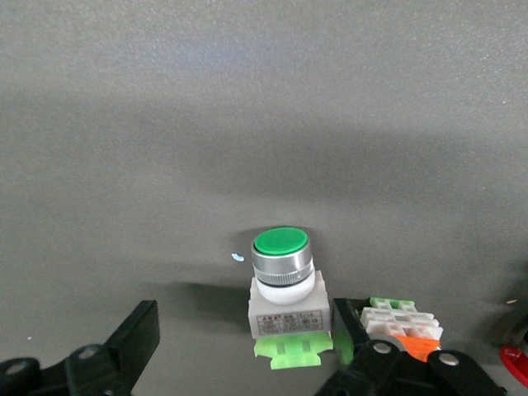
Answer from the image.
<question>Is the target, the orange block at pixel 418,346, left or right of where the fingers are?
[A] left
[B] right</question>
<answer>[B] right</answer>
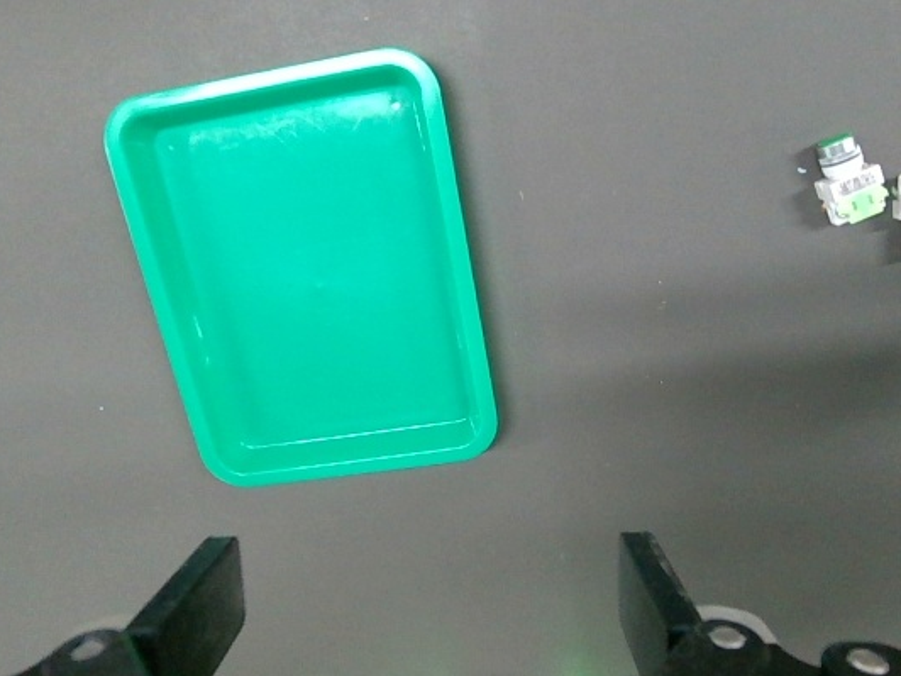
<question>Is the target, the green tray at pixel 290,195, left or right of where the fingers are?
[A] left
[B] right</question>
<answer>[A] left</answer>
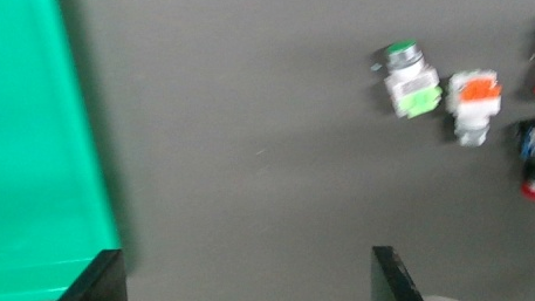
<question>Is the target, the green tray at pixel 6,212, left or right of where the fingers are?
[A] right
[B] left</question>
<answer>[B] left</answer>
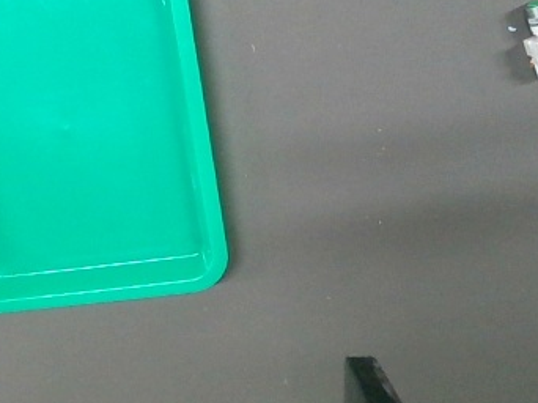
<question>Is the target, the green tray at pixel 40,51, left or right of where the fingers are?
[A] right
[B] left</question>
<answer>[B] left</answer>
